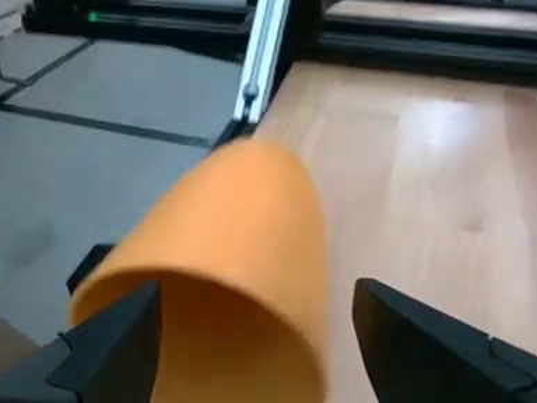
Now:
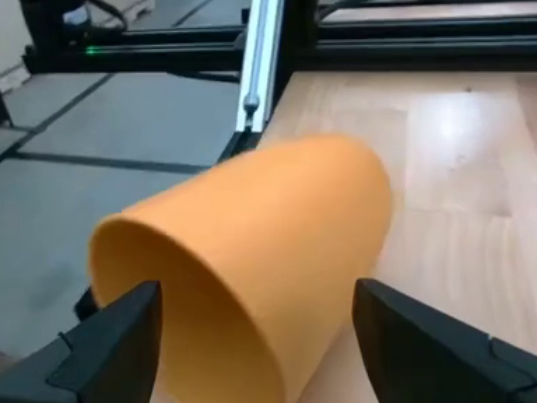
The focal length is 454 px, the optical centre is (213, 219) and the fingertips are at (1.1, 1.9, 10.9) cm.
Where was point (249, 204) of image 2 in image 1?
[249, 209]
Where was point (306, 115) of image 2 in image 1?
[302, 110]
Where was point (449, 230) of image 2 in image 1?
[425, 240]
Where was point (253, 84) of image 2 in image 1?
[254, 74]
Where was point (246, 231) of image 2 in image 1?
[246, 235]
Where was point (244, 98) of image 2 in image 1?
[244, 86]
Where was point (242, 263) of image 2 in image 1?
[240, 267]
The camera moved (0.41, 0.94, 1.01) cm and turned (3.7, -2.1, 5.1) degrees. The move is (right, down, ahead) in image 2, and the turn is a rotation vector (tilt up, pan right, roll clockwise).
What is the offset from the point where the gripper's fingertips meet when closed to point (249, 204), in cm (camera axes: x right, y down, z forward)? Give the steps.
Match in image 1: (249, 209)
Lens distortion: small
Without the rotation = (249, 209) rotated by (-3.7, 2.1, -5.1) degrees = (266, 234)
Disparity in y = 234 - 204 = 30 px
Pixels from centre = 234 - 219 = 15 px
Depth = (focal length * move down - pixels from centre * move ahead) / disparity = (454 * 0.94 - 15 * 1.01) / 30 = (426.76 - 15.15) / 30 = 411.61 / 30 = 13.7 cm
Right of the camera = (x - centre x) * depth / focal length = (249 - 213) * 13.7 / 454 = 1.1 cm
Down from the camera = (y - centre y) * depth / focal length = (204 - 219) * 13.7 / 454 = -0.5 cm
Offset = (right, down, depth) - fingertips = (1.1, -0.5, 13.7) - (1.1, 1.9, 10.9) = (0.0, -2.4, 2.8) cm
Would the fingertips close on that exact spot? no
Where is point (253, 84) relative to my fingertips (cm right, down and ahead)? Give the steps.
Match in image 1: (254, 74)
Lens distortion: small
Without the rotation = (254, 74) rotated by (-3.7, 2.1, -5.1) degrees = (258, 101)
Disparity in y = 101 - 84 = 17 px
Pixels from centre = 101 - 219 = -118 px
Depth = (focal length * move down - pixels from centre * move ahead) / disparity = (454 * 0.94 - (-118) * 1.01) / 17 = (426.76 - (-119.18)) / 17 = 545.94 / 17 = 32.1 cm
Right of the camera = (x - centre x) * depth / focal length = (253 - 213) * 32.1 / 454 = 2.8 cm
Down from the camera = (y - centre y) * depth / focal length = (84 - 219) * 32.1 / 454 = -9.5 cm
Offset = (right, down, depth) - fingertips = (2.8, -9.5, 32.1) - (1.1, 1.9, 10.9) = (1.7, -11.4, 21.2) cm
Would the fingertips close on that exact spot? no
